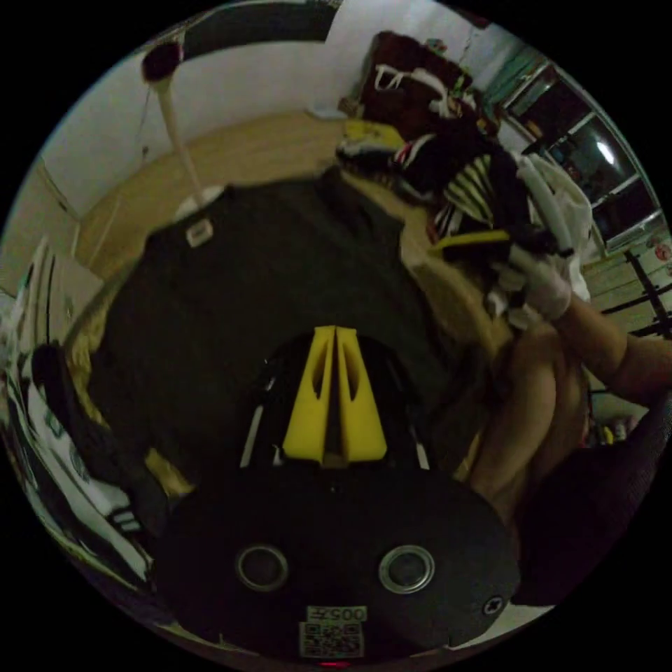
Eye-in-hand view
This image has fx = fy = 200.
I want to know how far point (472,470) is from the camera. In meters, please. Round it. Roughly 0.41 m from the viewpoint.
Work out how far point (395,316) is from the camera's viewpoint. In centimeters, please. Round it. The camera is 42 cm from point (395,316).
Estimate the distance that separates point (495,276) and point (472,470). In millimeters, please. About 579 mm apart.
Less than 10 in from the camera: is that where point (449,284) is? No
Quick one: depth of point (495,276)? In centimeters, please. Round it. Approximately 48 cm.
